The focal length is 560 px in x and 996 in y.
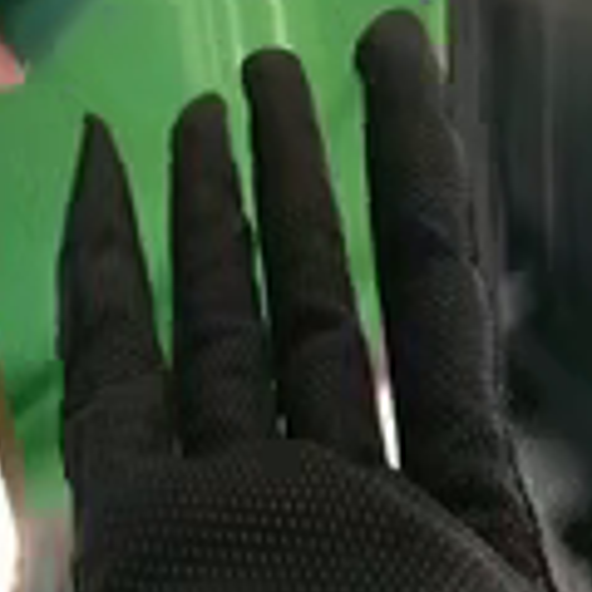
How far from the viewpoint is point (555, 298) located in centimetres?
268.2

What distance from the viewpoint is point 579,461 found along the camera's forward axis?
3.10m

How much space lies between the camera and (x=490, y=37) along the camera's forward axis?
2420 mm

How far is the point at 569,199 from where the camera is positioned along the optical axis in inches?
86.92

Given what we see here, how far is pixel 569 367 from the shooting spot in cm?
267.7

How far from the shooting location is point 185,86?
1.34 metres

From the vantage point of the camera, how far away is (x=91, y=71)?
126.3 cm

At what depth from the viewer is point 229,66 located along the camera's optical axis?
1.36m

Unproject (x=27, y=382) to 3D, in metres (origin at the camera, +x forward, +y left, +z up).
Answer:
(1.438, 0.709, -0.128)

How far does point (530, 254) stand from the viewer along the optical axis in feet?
8.81
